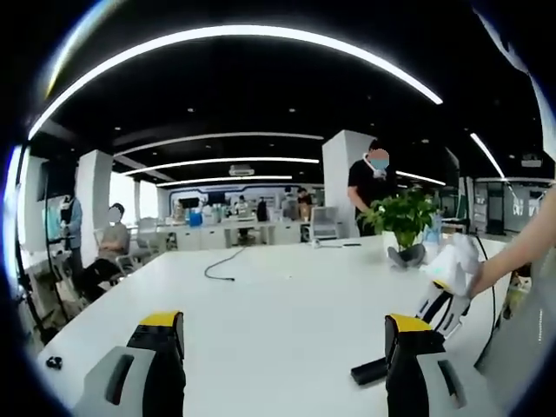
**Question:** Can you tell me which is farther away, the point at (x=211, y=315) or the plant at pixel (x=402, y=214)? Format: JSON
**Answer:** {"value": "plant at pixel (x=402, y=214)"}

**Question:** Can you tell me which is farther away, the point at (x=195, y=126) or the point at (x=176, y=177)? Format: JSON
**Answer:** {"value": "point at (x=176, y=177)"}

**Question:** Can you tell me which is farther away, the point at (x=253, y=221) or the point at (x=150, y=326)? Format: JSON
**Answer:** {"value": "point at (x=253, y=221)"}

